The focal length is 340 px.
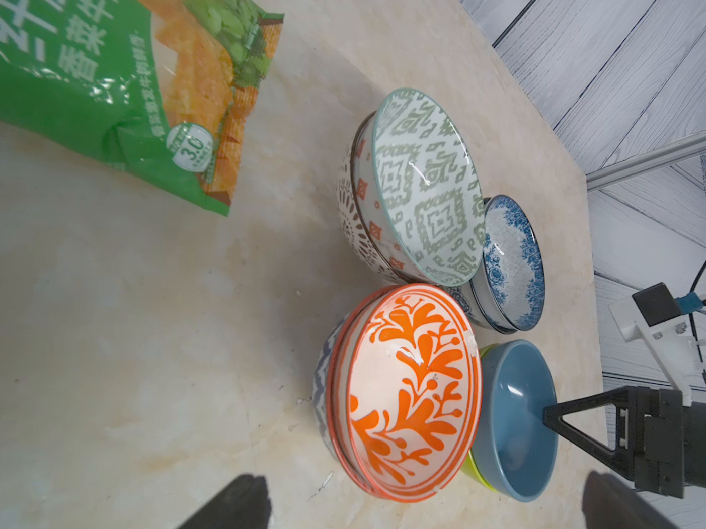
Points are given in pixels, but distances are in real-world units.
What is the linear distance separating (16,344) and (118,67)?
0.356 ft

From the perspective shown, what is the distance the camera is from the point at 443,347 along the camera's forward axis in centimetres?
21.9

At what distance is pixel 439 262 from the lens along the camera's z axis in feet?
0.815

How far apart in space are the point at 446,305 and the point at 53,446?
18.9 centimetres

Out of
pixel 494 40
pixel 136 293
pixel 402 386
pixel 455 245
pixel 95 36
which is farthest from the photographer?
pixel 494 40

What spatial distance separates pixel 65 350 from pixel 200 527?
0.407 ft

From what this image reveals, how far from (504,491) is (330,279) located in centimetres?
19.7

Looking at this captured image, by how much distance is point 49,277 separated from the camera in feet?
0.539

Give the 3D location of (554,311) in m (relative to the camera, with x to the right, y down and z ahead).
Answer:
(0.330, 0.072, 0.501)

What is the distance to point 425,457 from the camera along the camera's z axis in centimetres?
20.0

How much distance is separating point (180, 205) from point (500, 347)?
0.241 meters

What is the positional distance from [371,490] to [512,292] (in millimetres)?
228

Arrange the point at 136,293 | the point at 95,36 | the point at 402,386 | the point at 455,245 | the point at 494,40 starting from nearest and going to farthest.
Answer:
the point at 95,36
the point at 136,293
the point at 402,386
the point at 455,245
the point at 494,40

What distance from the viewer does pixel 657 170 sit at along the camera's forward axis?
2.061ft

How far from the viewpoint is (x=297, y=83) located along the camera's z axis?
26.1 cm

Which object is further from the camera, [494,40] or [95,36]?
[494,40]

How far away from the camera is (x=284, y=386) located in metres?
0.212

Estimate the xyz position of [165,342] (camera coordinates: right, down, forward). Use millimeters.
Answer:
(-89, 37, 182)

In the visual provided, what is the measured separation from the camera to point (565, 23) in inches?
18.51

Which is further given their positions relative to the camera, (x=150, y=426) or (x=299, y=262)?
(x=299, y=262)

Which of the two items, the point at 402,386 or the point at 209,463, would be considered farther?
the point at 402,386

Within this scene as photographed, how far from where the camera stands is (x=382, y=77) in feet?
1.061

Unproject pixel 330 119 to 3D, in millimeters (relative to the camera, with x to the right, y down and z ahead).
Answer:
(-14, -103, 274)
